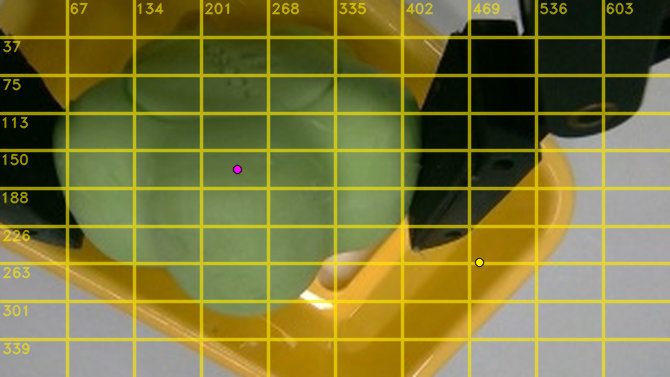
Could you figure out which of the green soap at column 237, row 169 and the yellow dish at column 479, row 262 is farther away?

the yellow dish

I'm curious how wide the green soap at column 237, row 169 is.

2.2 inches

